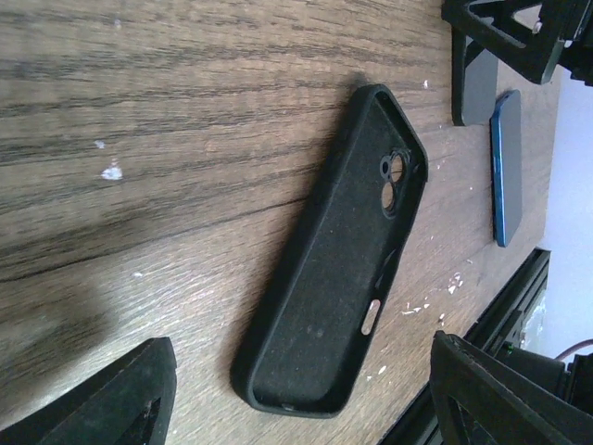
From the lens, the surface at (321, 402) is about 176 millimetres away.
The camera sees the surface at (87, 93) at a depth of 91 millimetres.
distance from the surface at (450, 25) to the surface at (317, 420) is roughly 254 millimetres
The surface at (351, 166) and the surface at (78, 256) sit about 117 millimetres from each other.
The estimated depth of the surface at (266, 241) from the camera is 143 millimetres.
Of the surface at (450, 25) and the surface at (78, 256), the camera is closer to the surface at (78, 256).
